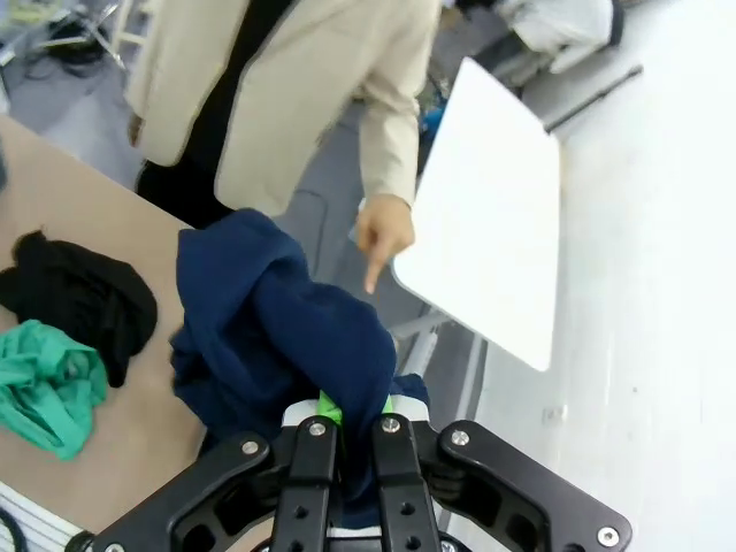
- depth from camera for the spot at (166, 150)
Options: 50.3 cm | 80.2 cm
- 80.2 cm
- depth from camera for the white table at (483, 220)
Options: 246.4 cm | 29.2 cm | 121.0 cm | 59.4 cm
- 121.0 cm
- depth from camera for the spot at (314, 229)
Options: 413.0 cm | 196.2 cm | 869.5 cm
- 196.2 cm
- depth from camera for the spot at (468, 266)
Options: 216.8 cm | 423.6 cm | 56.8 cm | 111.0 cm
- 111.0 cm
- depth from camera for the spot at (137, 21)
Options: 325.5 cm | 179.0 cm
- 179.0 cm
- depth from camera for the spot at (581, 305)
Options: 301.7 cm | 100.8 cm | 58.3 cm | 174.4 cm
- 174.4 cm
